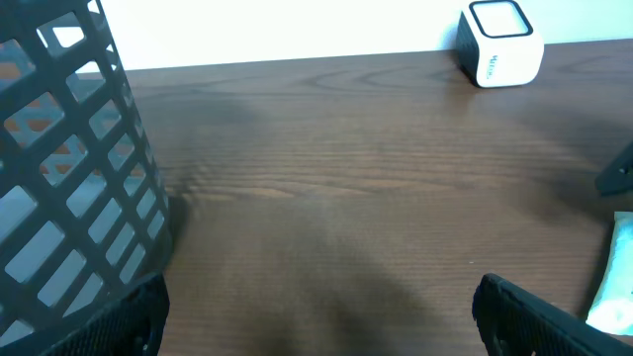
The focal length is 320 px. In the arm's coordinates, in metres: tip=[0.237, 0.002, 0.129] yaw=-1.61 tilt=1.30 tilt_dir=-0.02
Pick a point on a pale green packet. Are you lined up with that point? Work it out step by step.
Pale green packet: pixel (609, 317)
Going straight down, the gripper lands: below the picture
Error right in the picture ≈ 0.188 m
Error up in the picture ≈ 0.049 m
Picture right, in the arm's axes = (cos(yaw), sin(yaw)) = (cos(-1.61), sin(-1.61)) = (-0.039, -0.999)
Picture up, in the arm's axes = (-sin(yaw), cos(yaw)) = (0.999, -0.039)
Move = error right × picture right + error up × picture up = 0.188 × (-0.039, -0.999) + 0.049 × (0.999, -0.039) = (0.042, -0.190) m
Target = tip + move = (0.237, 0.002) + (0.042, -0.190) = (0.279, -0.188) m
Distance to move = √(0.042² + (-0.190)²) = 0.195 m
Lined up (within 0.02 m)? 0.195 ≥ 0.02, so no
